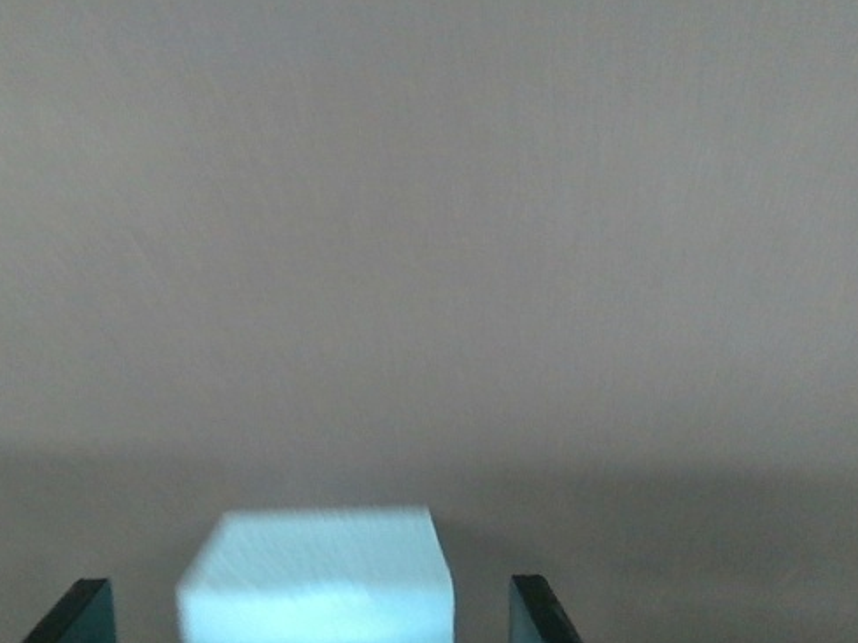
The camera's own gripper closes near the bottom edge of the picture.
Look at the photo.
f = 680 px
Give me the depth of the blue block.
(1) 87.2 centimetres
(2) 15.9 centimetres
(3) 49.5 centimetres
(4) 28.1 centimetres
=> 2
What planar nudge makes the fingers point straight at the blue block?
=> 0.1 centimetres right, 0.2 centimetres down
